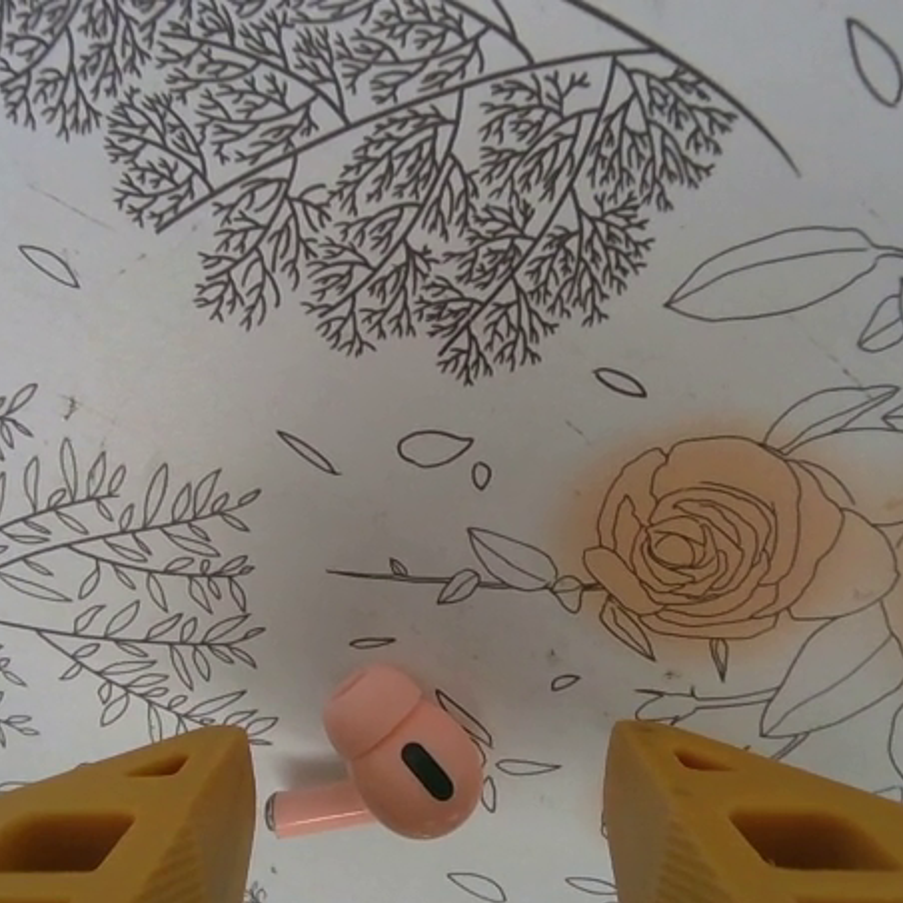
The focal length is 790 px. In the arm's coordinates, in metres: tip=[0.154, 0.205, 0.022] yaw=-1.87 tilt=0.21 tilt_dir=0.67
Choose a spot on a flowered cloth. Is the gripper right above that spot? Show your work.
Flowered cloth: at (384, 300)
Where the gripper would land: (432, 757)
Error right in the picture ≈ -0.006 m
Error up in the picture ≈ 0.054 m
Picture right, in the arm's axes = (cos(yaw), sin(yaw)) = (cos(-1.87), sin(-1.87)) = (-0.295, -0.956)
Picture up, in the arm's axes = (-sin(yaw), cos(yaw)) = (0.956, -0.295)
Move = error right · picture right + error up · picture up = -0.006 · (-0.295, -0.956) + 0.054 · (0.956, -0.295) = (0.053, -0.010) m
Target = tip + move = (0.154, 0.205) + (0.053, -0.010) = (0.207, 0.195) m
Length of the move = √(0.053² + (-0.010)²) = 0.054 m
Lined up (within 0.02 m)? 0.054 ≥ 0.02, so no
